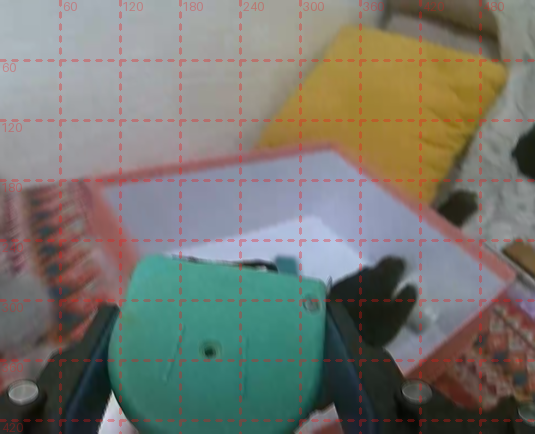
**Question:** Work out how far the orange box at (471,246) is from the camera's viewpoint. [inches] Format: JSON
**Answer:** {"value_in": 16.2}

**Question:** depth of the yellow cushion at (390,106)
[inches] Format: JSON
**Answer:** {"value_in": 26.5}

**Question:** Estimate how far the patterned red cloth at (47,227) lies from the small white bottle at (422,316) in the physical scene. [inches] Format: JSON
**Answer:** {"value_in": 18.8}

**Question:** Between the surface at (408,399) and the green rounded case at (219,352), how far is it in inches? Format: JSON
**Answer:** {"value_in": 1.6}

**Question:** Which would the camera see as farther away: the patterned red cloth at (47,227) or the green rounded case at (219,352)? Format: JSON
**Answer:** {"value": "patterned red cloth"}

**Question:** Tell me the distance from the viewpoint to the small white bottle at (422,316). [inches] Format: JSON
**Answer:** {"value_in": 17.4}

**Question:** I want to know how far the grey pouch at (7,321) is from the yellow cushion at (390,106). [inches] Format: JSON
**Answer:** {"value_in": 25.4}

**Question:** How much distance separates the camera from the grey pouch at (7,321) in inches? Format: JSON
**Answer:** {"value_in": 12.5}

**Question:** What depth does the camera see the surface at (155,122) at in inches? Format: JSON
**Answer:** {"value_in": 27.6}

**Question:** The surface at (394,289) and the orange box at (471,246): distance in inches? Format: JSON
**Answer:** {"value_in": 3.9}

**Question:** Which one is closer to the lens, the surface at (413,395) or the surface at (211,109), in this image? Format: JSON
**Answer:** {"value": "surface at (413,395)"}

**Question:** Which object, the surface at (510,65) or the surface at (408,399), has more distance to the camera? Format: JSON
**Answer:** {"value": "surface at (510,65)"}

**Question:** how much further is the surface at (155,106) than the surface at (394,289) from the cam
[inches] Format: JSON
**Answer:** {"value_in": 9.3}

